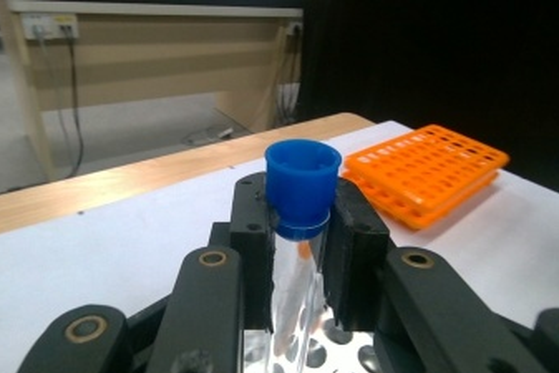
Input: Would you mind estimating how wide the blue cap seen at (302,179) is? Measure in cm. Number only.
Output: 1.8
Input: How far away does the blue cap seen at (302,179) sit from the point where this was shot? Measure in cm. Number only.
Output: 8.8
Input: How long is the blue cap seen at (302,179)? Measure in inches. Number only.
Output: 1.1
